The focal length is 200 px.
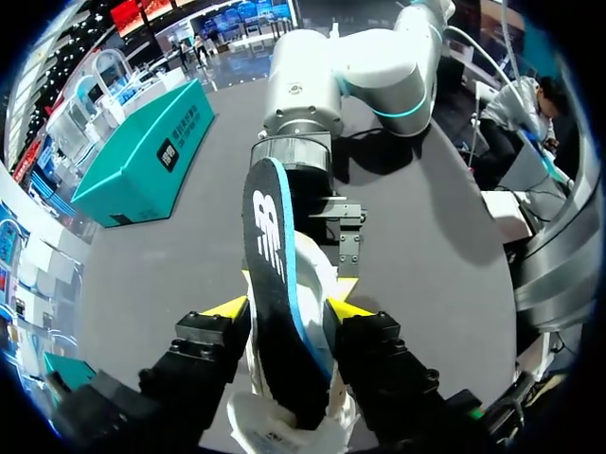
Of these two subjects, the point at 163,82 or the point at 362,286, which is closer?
the point at 362,286

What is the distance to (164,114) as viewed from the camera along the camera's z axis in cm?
29.0

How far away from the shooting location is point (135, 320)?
242 millimetres

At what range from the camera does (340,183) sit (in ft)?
1.021

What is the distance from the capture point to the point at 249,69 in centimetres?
289.7

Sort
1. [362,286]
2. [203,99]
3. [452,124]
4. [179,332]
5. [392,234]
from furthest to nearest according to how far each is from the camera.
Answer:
[452,124] → [203,99] → [392,234] → [362,286] → [179,332]

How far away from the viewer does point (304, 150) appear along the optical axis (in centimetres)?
14.0

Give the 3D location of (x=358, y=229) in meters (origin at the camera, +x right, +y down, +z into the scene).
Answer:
(0.061, 0.003, 0.191)

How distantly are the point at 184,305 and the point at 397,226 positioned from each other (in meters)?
0.333

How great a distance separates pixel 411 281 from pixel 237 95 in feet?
2.382

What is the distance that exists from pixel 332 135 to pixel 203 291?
0.886ft

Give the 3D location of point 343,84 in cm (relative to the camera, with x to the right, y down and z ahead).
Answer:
(6.0, -18.2, 20.5)

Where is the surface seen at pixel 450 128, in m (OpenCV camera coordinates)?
(1.482, -0.946, 1.326)

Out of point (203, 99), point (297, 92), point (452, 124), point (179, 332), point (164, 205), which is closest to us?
point (179, 332)

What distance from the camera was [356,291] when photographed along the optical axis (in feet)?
0.752

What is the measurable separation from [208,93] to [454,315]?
0.992m

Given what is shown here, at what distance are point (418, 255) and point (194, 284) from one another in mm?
324

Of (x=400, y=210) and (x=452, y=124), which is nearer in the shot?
(x=400, y=210)

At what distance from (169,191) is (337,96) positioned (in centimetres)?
33.8

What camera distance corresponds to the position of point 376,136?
35.8 cm

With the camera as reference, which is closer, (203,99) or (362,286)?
(362,286)

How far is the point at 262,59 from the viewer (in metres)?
3.086

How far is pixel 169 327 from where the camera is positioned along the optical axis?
23.3cm
